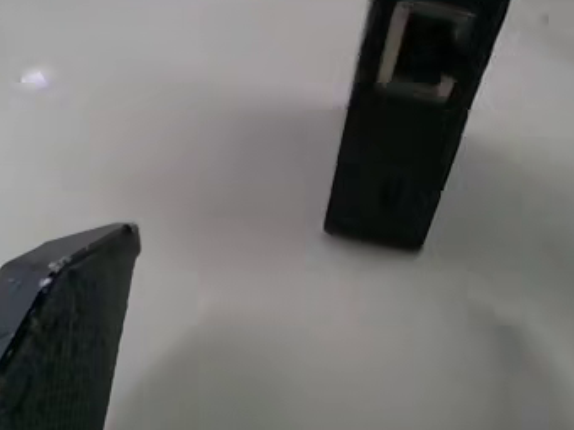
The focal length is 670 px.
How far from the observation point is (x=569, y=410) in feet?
0.327

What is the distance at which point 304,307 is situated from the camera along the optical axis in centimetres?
11.3

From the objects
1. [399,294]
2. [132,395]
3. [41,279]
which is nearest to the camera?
[41,279]

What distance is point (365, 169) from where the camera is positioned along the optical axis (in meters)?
0.115

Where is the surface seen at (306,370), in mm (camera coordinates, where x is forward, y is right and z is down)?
(105, 3, 24)

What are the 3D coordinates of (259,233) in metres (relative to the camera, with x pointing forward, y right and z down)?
(0.122, -0.005, 0.003)

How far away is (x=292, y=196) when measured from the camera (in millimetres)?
129

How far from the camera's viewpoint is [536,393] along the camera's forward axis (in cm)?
10.3

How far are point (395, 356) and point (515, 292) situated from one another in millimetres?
25

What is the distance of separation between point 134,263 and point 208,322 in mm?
15

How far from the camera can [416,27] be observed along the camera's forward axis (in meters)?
0.097

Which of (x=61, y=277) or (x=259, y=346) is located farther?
(x=259, y=346)

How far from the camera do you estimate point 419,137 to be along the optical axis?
108 mm

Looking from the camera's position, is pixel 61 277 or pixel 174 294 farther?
pixel 174 294

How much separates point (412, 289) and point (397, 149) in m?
0.025

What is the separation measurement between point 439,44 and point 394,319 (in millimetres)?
46

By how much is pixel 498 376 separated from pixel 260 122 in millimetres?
71

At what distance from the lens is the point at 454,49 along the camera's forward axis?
9.7cm

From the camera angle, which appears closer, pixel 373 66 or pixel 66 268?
pixel 66 268

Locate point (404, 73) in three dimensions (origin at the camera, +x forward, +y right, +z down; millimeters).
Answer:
(101, 18, -22)

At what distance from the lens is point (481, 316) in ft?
0.371

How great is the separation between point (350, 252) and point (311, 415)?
1.30 inches

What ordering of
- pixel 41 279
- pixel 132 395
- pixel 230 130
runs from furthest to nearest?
pixel 230 130 > pixel 132 395 > pixel 41 279
